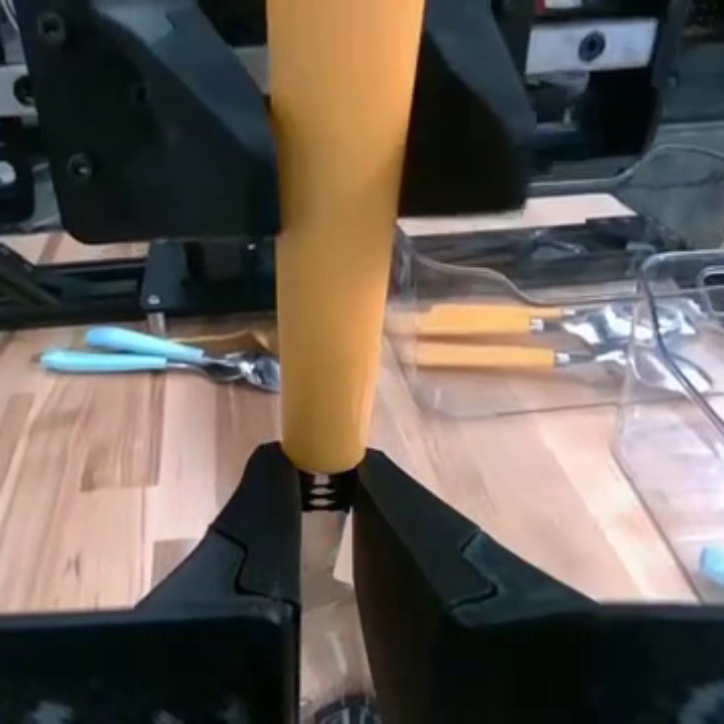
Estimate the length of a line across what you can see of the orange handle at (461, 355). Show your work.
True span: about 9.7 cm
Edges: (401, 353), (553, 360)
Span in pixels = sqrt((553 - 401)^2 + (360 - 353)^2) = 152 px
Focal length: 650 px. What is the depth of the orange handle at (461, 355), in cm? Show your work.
Distance from the camera = focal length * true span / span in pixels = 650 * 9.7 / 152 = 41.5 cm
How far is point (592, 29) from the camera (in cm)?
13.7
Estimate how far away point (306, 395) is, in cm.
8.9
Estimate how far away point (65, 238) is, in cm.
63.7
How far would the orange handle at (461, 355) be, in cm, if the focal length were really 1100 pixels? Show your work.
Distance from the camera = focal length * true span / span in pixels = 1100 * 9.7 / 152 = 70.2 cm
